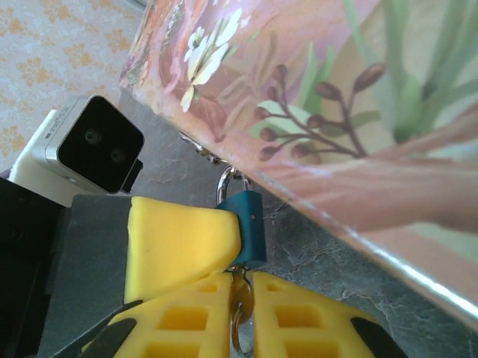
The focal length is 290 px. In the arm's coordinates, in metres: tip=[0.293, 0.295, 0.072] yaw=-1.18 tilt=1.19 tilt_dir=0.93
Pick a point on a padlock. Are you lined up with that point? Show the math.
Padlock: pixel (249, 224)
Going straight down, the gripper lands at: (345, 294)
Offset right in the image ≈ 0.003 m
Offset up in the image ≈ 0.020 m
Image right, in the arm's axes = (cos(yaw), sin(yaw)) = (cos(-1.18), sin(-1.18)) = (0.381, -0.925)
Image up, in the arm's axes = (-sin(yaw), cos(yaw)) = (0.925, 0.381)
Move = offset right * image right + offset up * image up = 0.003 * (0.381, -0.925) + 0.020 * (0.925, 0.381) = (0.020, 0.005) m
Target = tip + move = (0.293, 0.295) + (0.020, 0.005) = (0.313, 0.300) m
Distance to move = sqrt(0.020^2 + 0.005^2) = 0.021 m
Lined up (within 0.02 m)? 0.021 >= 0.02, so no
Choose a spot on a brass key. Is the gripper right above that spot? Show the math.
Brass key: pixel (240, 293)
Going straight down, the gripper lands at: (345, 294)
Offset right in the image ≈ 0.005 m, ignoring height (the point only appears left of the landing spot because of the viewpoint)
Offset up in the image ≈ -0.002 m
Image right, in the arm's axes = (cos(yaw), sin(yaw)) = (cos(-1.18), sin(-1.18)) = (0.381, -0.925)
Image up, in the arm's axes = (-sin(yaw), cos(yaw)) = (0.925, 0.381)
Move = offset right * image right + offset up * image up = 0.005 * (0.381, -0.925) + (-0.002) * (0.925, 0.381) = (0.000, -0.005) m
Target = tip + move = (0.293, 0.295) + (0.000, -0.005) = (0.293, 0.290) m
Distance to move = sqrt(0.000^2 + (-0.005)^2) = 0.005 m
Lined up (within 0.02 m)? 0.005 < 0.02, so yes
